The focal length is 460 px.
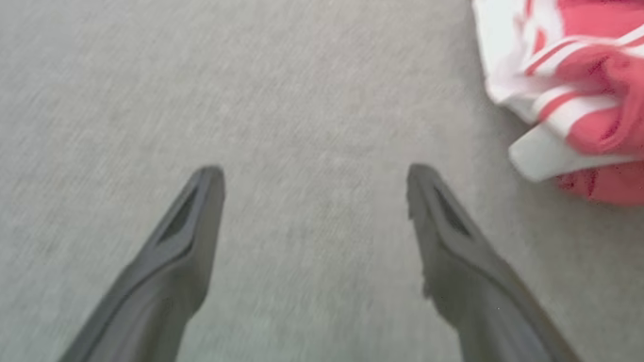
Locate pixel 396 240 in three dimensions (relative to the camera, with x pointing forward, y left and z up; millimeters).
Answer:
(151, -24, -19)

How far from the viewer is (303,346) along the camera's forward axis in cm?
13.1

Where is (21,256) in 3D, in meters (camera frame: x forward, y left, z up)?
(0.140, 0.091, -0.023)

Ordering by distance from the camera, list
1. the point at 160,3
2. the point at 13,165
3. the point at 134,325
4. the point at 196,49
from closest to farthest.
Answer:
1. the point at 134,325
2. the point at 13,165
3. the point at 196,49
4. the point at 160,3

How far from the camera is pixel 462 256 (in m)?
0.081

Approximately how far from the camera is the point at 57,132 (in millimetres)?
169

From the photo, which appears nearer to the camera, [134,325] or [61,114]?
[134,325]

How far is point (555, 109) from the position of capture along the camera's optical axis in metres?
0.135

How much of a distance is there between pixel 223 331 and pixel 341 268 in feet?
0.127

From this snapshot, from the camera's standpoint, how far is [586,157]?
0.136 meters

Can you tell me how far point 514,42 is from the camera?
0.599 ft

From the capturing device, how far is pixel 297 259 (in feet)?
0.477

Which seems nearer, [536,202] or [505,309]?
[505,309]

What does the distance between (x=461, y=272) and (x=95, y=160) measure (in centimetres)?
13.5

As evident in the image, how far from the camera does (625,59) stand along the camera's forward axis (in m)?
0.138

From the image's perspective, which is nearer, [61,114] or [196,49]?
[61,114]

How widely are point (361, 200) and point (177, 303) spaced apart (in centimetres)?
8.9

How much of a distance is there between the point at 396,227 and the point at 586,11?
140 millimetres

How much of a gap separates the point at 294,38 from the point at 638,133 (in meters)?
0.146

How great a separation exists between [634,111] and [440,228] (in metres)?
0.076

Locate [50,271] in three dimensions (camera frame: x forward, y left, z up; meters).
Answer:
(0.138, 0.081, -0.027)

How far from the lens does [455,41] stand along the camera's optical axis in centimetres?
22.2

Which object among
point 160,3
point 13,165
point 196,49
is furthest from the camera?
point 160,3
